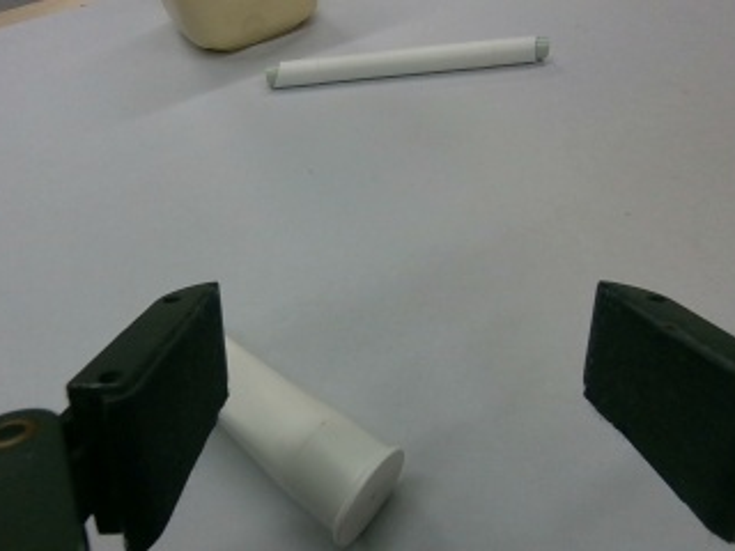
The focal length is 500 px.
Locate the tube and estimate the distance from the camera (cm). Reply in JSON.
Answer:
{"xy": [315, 453], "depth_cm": 12.2}

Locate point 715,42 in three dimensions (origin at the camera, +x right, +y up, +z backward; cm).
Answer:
(18.5, 12.4, -26.5)

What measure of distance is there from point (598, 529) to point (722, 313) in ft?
0.281

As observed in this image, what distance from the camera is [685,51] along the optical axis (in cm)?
26.1

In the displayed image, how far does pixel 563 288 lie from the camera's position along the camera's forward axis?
174mm

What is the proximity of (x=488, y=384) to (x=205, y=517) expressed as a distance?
0.090 meters

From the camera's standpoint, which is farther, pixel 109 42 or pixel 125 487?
pixel 109 42

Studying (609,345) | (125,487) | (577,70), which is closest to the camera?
(125,487)

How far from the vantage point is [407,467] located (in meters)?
0.141

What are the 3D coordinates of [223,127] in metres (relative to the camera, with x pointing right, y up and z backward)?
(-0.072, 0.074, -0.250)

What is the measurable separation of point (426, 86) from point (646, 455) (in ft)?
0.720

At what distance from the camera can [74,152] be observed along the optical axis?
247mm

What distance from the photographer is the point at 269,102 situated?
260 millimetres

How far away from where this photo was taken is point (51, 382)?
0.166 m

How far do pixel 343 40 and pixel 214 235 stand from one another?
0.161 metres

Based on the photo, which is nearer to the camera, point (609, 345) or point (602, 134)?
point (609, 345)

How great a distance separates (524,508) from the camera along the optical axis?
132 millimetres

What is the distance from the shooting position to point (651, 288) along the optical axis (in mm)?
171
